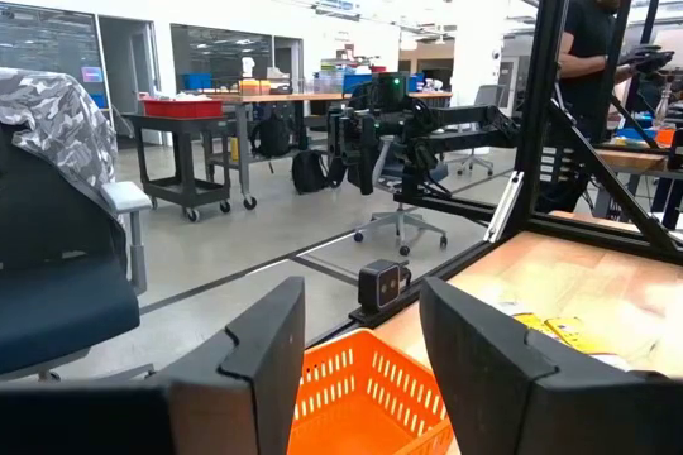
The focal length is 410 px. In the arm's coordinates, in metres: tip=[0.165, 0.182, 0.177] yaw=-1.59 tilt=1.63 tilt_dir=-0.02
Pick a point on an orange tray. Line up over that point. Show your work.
Orange tray: at (357, 394)
Going straight down, the gripper lands: below the picture
Gap right in the picture ~ 0.013 m
Gap up in the picture ~ 0.180 m
Picture right, in the arm's axes = (cos(yaw), sin(yaw)) = (cos(-1.59), sin(-1.59)) = (-0.019, -1.000)
Picture up, in the arm's axes = (-sin(yaw), cos(yaw)) = (1.000, -0.019)
Move = gap right * picture right + gap up * picture up = 0.013 * (-0.019, -1.000) + 0.180 * (1.000, -0.019) = (0.180, -0.016) m
Target = tip + move = (0.165, 0.182) + (0.180, -0.016) = (0.345, 0.166) m
Distance to move = sqrt(0.180**2 + (-0.016)**2) = 0.181 m
Lined up already (within 0.02 m)? 0.181 >= 0.02, so no
